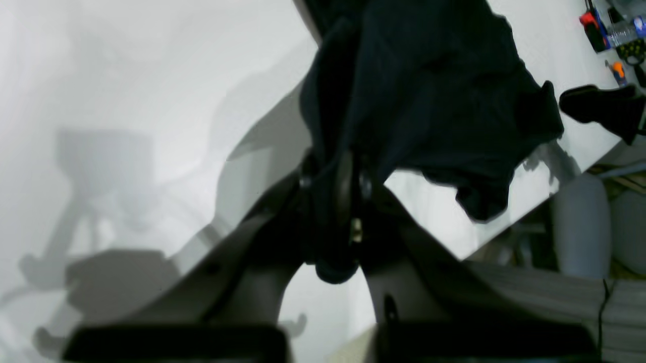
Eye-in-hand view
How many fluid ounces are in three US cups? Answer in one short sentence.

Three US cups hold 24 fluid ounces.

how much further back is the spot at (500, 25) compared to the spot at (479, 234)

0.050 m

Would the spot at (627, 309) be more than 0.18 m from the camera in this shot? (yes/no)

yes

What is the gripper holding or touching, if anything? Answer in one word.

Cloth

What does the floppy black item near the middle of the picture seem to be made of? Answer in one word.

Fabric

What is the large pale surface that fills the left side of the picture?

It is a white tabletop.

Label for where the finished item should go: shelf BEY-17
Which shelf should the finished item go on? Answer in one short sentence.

It should go on shelf BEY-17.

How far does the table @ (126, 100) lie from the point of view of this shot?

0.172 m

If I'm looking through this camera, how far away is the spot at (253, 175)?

0.203 m

